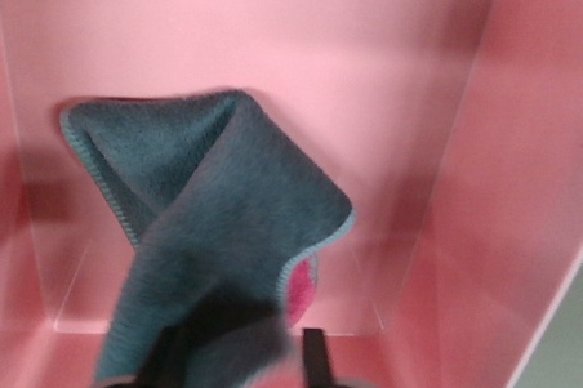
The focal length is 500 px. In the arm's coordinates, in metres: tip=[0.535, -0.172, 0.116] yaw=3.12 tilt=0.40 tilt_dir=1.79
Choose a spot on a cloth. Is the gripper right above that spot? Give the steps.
Cloth: pixel (208, 240)
Where the gripper would land: (246, 357)
Error right in the image ~ -0.011 m
Error up in the image ~ 0.022 m
Image right, in the arm's axes = (cos(yaw), sin(yaw)) = (cos(3.12), sin(3.12)) = (-1.000, 0.022)
Image up, in the arm's axes = (-sin(yaw), cos(yaw)) = (-0.022, -1.000)
Move = error right * image right + error up * image up = -0.011 * (-1.000, 0.022) + 0.022 * (-0.022, -1.000) = (0.011, -0.022) m
Target = tip + move = (0.535, -0.172) + (0.011, -0.022) = (0.546, -0.194) m
Distance to move = sqrt(0.011**2 + (-0.022)**2) = 0.025 m
Lined up (within 0.02 m)? 0.025 >= 0.02, so no
